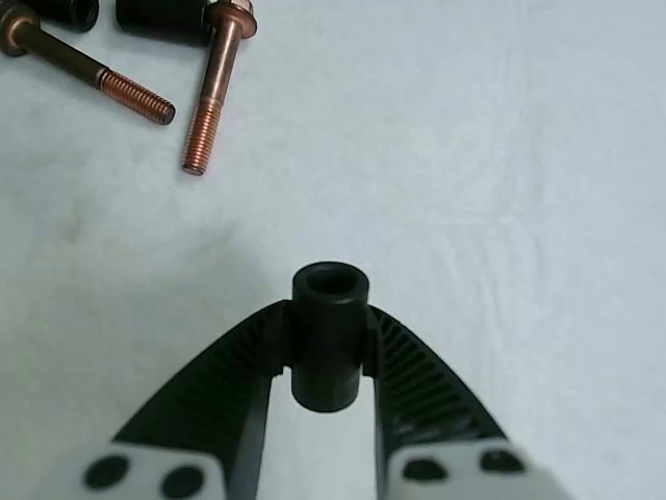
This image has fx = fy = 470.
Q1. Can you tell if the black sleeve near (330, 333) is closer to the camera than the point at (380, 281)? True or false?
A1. True

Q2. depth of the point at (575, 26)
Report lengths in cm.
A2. Estimated at 22.0 centimetres.

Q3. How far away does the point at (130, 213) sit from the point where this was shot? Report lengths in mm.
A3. Estimated at 178 millimetres.

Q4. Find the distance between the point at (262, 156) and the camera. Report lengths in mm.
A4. Looks like 189 millimetres.

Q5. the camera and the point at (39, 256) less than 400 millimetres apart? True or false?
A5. True

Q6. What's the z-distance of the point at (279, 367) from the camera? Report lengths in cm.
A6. Estimated at 12.0 centimetres.

